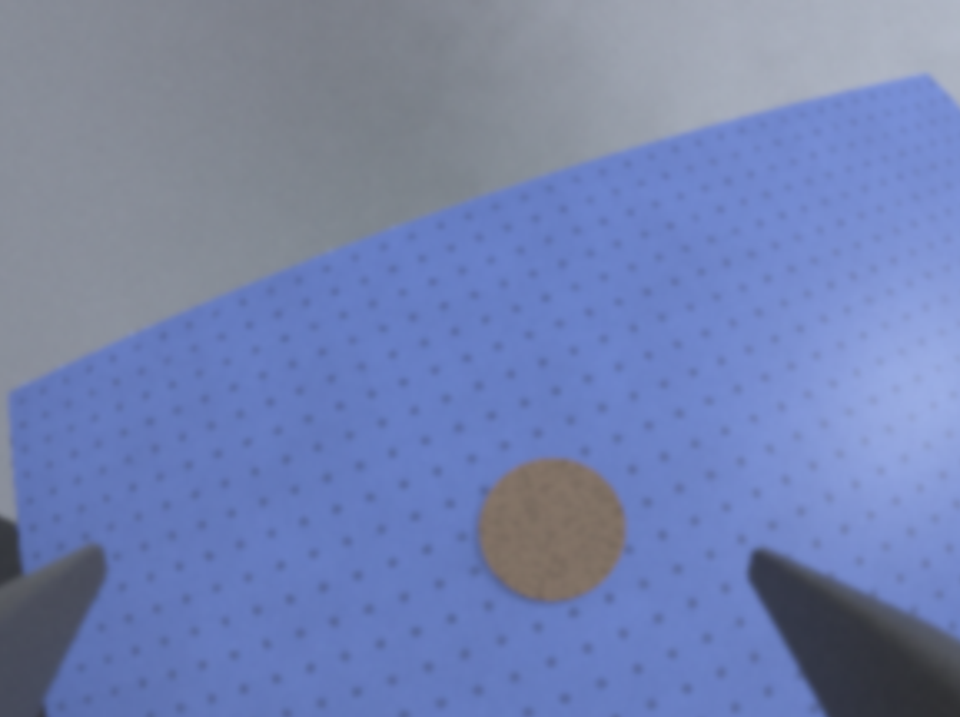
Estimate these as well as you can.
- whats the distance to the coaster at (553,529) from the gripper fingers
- around 30.7 cm
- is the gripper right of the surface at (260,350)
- yes
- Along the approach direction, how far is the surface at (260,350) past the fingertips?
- around 38.6 cm
